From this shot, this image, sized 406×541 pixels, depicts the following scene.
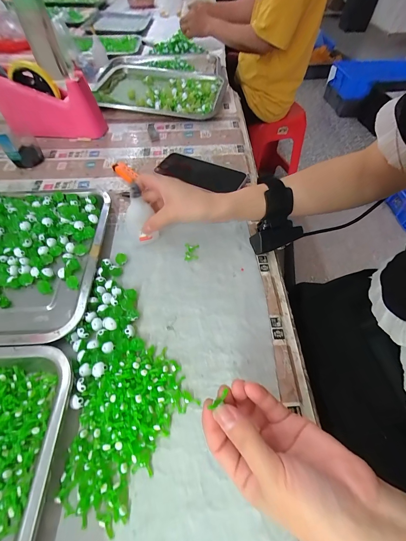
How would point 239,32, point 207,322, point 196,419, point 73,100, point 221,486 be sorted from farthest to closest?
point 239,32 > point 73,100 > point 207,322 > point 196,419 > point 221,486

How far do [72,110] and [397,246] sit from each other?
147.1 cm

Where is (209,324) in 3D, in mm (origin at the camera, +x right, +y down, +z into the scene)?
(8, 65, 303)

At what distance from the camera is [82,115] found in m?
0.551

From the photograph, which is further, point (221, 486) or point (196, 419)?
point (196, 419)

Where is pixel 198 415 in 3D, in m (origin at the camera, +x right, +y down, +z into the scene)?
(-0.004, 0.143, 0.250)

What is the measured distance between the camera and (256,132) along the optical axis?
1147mm

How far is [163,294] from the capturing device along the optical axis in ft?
1.088

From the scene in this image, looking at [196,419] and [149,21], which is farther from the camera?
[149,21]

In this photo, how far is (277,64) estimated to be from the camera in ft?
3.184

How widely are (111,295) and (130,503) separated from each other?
0.204 metres

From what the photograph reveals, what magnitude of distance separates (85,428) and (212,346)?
0.476ft

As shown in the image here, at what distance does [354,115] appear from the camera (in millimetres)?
2268

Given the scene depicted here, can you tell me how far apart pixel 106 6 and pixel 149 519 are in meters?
1.910

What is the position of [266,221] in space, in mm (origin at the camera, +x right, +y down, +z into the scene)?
(86, -66, 345)

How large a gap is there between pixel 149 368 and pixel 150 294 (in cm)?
9.9

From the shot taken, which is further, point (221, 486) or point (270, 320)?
point (270, 320)

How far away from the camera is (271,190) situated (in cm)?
32.4

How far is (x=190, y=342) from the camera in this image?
11.49 inches

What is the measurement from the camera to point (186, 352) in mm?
286

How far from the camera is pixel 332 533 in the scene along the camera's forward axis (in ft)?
0.445

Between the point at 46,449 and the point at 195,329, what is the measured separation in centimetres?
17.4

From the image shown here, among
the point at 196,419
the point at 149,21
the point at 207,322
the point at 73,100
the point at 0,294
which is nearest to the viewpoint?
the point at 196,419
